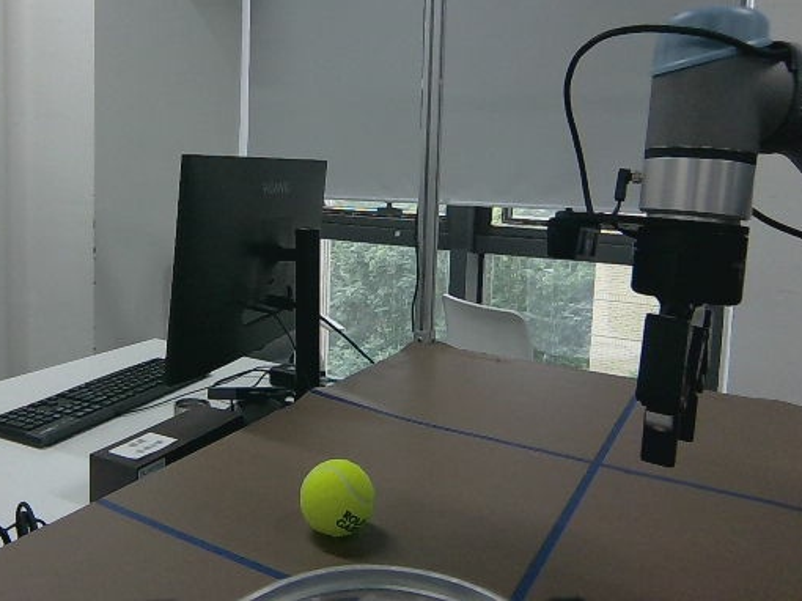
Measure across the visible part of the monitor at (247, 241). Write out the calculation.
Physical size ≈ 31.4 cm
Opposite edges: (242, 355), (252, 158)
Apparent size = √((252 - 242)² + (355 - 158)²) = 197 px
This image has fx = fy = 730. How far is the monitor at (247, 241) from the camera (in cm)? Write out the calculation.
Depth = focal length × physical size / apparent size = 730 × 31.4 / 197 = 116.4 cm
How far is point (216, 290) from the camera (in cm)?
107.3
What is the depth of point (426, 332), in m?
1.384
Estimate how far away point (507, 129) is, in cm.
247.3
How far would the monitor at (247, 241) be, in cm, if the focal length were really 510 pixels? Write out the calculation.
Depth = focal length × physical size / apparent size = 510 × 31.4 / 197 = 81.3 cm
